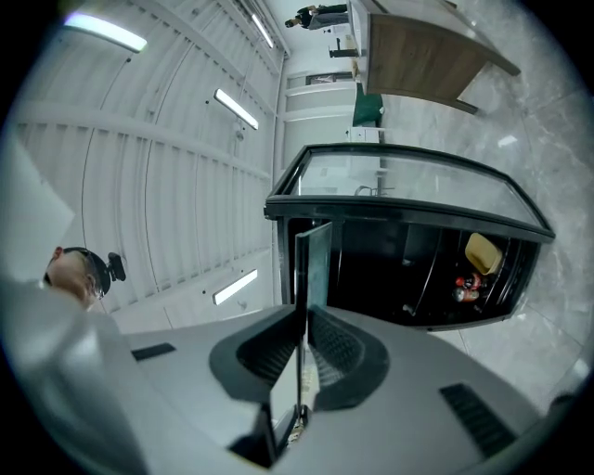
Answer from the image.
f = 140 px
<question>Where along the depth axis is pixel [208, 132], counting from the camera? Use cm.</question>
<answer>The camera is separated from pixel [208, 132] by 164.2 cm.</answer>
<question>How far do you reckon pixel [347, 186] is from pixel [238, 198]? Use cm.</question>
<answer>The 3D distance between pixel [347, 186] and pixel [238, 198] comes to 270.3 cm.</answer>
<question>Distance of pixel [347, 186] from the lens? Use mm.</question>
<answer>In camera coordinates, pixel [347, 186] has a depth of 345 mm.</answer>
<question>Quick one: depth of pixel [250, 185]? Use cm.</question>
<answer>Pixel [250, 185] has a depth from the camera of 288.1 cm.</answer>
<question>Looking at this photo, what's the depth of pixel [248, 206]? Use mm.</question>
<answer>Pixel [248, 206] has a depth from the camera of 2903 mm.</answer>
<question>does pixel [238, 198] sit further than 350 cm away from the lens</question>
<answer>no</answer>
